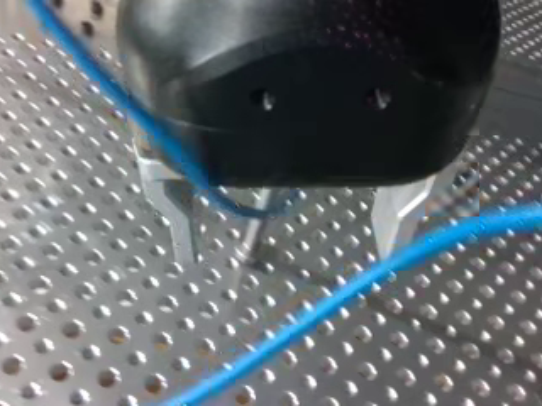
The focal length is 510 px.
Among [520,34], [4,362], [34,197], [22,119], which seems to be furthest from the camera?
[520,34]

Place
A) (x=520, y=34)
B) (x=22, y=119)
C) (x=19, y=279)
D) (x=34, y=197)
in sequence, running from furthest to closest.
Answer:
(x=520, y=34)
(x=22, y=119)
(x=34, y=197)
(x=19, y=279)

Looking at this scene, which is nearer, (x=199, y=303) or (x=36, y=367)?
(x=36, y=367)

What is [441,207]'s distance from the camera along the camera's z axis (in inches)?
13.50

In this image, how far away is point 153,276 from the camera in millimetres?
256

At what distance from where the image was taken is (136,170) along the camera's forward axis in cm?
29.9

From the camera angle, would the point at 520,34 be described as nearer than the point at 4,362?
No

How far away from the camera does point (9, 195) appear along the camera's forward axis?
26.8cm

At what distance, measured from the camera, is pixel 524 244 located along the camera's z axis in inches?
13.30

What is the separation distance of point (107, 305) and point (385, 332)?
0.141 meters

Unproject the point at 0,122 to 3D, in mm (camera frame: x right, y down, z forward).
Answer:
(-158, -47, 297)

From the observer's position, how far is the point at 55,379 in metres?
0.214

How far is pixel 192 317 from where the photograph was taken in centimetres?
24.7

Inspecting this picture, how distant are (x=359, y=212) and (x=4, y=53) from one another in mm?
257

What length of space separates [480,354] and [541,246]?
0.345 ft

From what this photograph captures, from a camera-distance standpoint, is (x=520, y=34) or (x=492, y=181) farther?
(x=520, y=34)

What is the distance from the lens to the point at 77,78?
340mm

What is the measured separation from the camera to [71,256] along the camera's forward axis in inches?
9.93

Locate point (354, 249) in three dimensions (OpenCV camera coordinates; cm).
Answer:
(4.9, 2.7, 30.0)

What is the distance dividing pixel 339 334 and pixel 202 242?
0.283ft

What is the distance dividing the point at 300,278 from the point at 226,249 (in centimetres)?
4.3

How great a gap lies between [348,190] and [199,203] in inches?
3.86

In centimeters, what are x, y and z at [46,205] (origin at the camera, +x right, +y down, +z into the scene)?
(-12.0, 0.1, 27.0)
